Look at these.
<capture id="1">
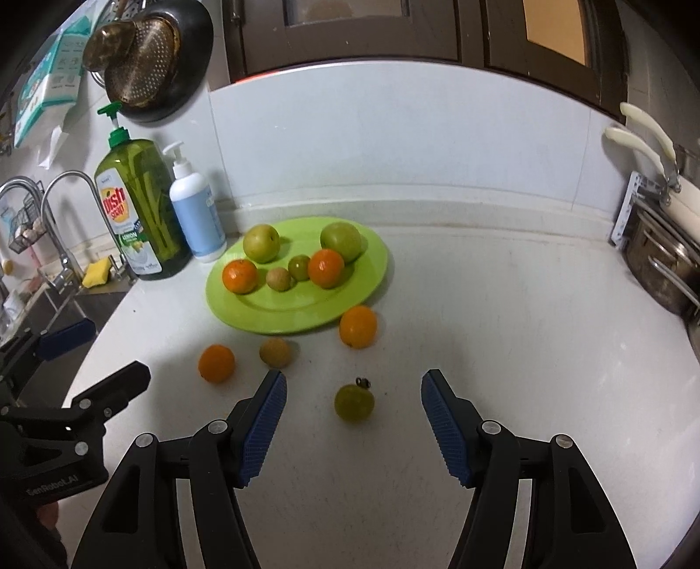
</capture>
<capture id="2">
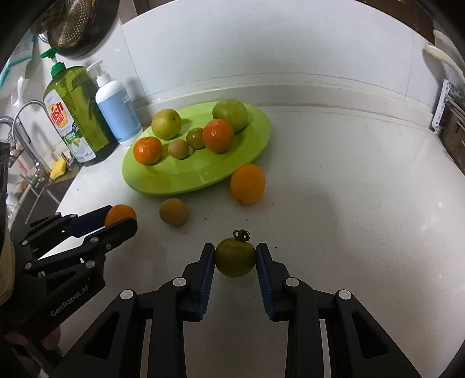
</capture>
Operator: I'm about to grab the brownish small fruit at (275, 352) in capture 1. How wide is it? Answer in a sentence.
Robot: For the brownish small fruit at (275, 352) in capture 1, the width is 28 millimeters.
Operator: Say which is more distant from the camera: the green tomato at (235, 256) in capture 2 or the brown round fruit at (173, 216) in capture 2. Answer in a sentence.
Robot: Of the green tomato at (235, 256) in capture 2 and the brown round fruit at (173, 216) in capture 2, the camera is farther from the brown round fruit.
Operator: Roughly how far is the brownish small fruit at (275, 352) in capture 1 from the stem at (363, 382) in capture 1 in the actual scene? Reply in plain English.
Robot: Straight-line distance, the brownish small fruit at (275, 352) in capture 1 to the stem at (363, 382) in capture 1: 80 millimeters.
